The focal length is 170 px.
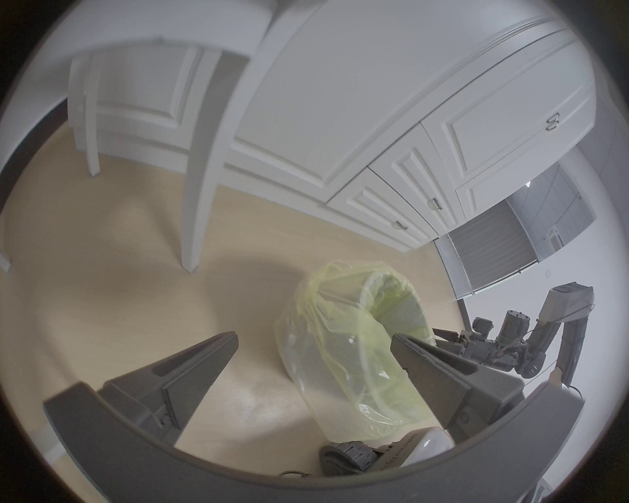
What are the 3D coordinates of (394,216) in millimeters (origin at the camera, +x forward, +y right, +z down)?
(657, 335, -149)

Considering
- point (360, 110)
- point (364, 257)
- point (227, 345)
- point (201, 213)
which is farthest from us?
point (364, 257)

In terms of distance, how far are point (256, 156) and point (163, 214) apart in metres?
0.251

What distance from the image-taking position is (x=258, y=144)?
0.335 metres

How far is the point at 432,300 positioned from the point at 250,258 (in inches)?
51.29

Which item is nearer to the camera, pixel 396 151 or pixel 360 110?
pixel 360 110

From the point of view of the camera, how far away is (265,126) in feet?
0.979

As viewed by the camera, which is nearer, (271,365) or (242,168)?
(271,365)

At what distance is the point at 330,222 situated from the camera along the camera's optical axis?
0.663 m

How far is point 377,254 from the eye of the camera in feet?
2.640

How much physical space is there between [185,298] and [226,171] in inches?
12.70

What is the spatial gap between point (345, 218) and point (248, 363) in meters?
0.566

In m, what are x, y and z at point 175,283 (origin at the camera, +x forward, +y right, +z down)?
(0.261, -0.260, 0.059)

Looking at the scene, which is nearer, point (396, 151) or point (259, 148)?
point (259, 148)

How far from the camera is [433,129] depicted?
12.60 inches

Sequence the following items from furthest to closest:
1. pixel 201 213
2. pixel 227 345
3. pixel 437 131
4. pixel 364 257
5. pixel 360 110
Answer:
1. pixel 364 257
2. pixel 437 131
3. pixel 360 110
4. pixel 201 213
5. pixel 227 345

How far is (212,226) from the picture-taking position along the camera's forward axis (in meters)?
0.361

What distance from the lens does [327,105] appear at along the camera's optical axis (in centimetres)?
27.6

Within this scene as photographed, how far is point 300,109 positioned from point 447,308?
190.4 centimetres

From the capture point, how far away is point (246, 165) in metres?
0.375

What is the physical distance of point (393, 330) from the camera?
12.32 inches

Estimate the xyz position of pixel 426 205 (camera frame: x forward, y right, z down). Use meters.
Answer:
(0.608, 0.462, -0.192)

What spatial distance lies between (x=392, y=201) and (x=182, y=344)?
708 millimetres
